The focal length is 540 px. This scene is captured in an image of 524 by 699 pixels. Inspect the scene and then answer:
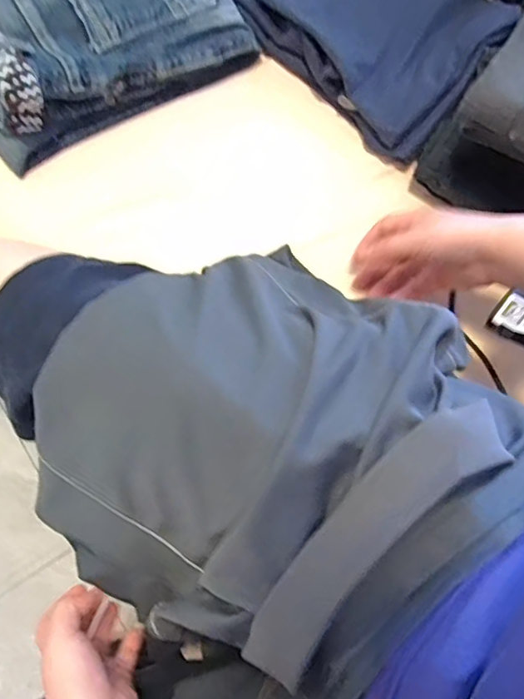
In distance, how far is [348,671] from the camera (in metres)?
0.32

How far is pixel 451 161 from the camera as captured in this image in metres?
0.55

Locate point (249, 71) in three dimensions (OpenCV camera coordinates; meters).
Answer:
(-0.017, -0.332, 0.668)

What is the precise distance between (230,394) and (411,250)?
9.06 inches

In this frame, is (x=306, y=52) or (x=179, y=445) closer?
(x=179, y=445)

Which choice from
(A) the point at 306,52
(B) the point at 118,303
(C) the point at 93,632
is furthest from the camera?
(A) the point at 306,52

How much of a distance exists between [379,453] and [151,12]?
52.7 centimetres

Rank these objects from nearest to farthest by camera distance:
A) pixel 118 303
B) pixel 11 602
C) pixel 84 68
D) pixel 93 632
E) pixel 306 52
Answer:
1. pixel 118 303
2. pixel 93 632
3. pixel 84 68
4. pixel 306 52
5. pixel 11 602

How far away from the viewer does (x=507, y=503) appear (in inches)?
13.12

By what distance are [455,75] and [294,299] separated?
337mm

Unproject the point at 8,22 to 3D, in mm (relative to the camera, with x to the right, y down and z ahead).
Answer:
(-260, -332, 553)

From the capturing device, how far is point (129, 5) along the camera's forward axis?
0.58 m

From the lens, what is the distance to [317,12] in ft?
2.01

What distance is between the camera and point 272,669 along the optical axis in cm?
34.3

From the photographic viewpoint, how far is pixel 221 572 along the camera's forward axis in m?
0.35

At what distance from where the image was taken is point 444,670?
0.27m

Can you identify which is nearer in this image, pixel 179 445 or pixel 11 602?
pixel 179 445

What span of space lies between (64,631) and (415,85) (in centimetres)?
62.6

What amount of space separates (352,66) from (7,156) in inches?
15.33

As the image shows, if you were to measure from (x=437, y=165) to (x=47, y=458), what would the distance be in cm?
47.3

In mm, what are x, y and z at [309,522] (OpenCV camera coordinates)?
(30, 110, 341)

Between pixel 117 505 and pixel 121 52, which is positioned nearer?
pixel 117 505

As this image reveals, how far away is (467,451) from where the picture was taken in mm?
312
